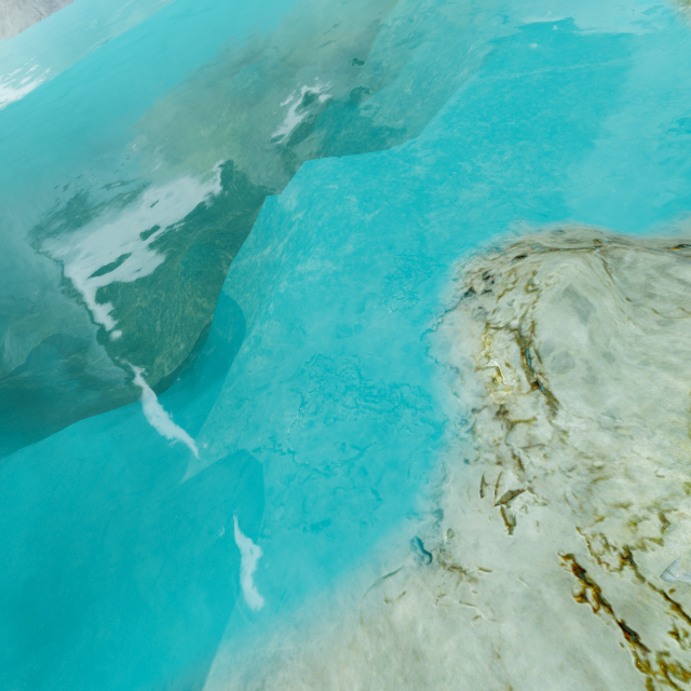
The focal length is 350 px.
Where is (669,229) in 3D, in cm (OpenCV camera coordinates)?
(442, -158, 471)

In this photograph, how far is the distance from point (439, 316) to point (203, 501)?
453cm

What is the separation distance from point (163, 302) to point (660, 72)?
56.1ft

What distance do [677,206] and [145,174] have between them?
24.1 m

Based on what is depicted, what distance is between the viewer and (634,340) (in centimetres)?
365

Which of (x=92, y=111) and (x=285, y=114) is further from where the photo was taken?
(x=92, y=111)

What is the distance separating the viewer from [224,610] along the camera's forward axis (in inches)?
160

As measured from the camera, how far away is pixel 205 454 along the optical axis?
601 cm

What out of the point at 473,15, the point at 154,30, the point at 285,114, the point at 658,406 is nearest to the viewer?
the point at 658,406

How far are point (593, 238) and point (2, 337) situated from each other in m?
27.5

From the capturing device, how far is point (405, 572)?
3535 millimetres

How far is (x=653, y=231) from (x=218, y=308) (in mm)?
9098

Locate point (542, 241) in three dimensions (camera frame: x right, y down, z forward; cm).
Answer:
(268, -142, 470)

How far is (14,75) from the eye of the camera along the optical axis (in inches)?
835

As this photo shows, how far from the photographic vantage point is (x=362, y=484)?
174 inches

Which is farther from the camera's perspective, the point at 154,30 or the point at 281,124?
the point at 154,30

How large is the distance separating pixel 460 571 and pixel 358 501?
1402mm

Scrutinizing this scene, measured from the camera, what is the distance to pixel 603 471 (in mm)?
3143

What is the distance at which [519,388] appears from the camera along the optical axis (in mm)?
3910

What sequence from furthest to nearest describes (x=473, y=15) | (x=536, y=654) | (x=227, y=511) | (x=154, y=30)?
(x=154, y=30)
(x=473, y=15)
(x=227, y=511)
(x=536, y=654)

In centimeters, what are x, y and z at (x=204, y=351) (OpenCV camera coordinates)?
(-401, 17, 983)

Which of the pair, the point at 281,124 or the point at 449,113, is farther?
the point at 281,124

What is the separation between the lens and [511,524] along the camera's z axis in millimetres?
3307
